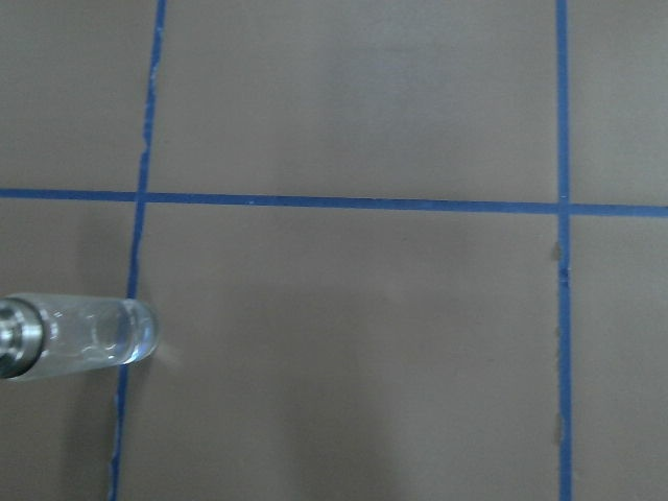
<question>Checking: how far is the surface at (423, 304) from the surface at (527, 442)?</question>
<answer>~14.7 centimeters</answer>
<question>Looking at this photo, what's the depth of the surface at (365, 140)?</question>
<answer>~46.3 centimeters</answer>
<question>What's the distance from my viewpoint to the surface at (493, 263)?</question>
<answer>~43.7 centimeters</answer>
